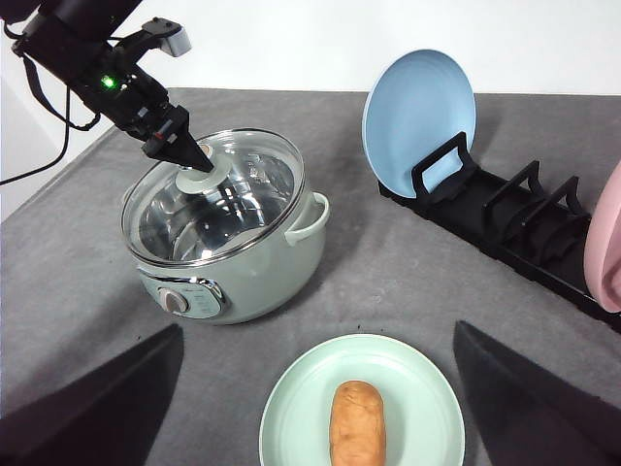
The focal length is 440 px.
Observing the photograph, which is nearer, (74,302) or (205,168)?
(205,168)

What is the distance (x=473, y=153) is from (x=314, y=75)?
1.348 ft

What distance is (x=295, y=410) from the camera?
0.471 m

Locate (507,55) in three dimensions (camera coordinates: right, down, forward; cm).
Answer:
(32.5, -30.3, 75.9)

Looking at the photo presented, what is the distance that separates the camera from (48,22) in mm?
371

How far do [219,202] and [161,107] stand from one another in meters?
0.201

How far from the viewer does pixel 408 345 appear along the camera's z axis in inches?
19.93

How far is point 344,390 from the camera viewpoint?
436 mm

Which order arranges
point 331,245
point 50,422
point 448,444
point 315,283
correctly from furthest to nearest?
point 331,245 → point 315,283 → point 448,444 → point 50,422

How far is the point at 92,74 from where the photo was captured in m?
0.405

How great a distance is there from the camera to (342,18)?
0.831m

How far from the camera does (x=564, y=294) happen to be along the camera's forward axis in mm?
500

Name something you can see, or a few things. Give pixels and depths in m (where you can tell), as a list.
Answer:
- blue plate (416,106): 0.622 m
- orange-brown potato (356,423): 0.405 m
- pink plate (607,243)
- sage-green steamer (261,282): 0.509 m
- black dish rack (504,218): 0.581 m
- green plate (290,416): 0.467 m

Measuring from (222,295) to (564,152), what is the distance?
541mm

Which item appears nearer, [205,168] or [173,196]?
[205,168]

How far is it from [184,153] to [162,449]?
0.328 meters

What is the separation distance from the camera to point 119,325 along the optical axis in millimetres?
620

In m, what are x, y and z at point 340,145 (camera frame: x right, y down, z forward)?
(0.039, -0.159, 0.806)
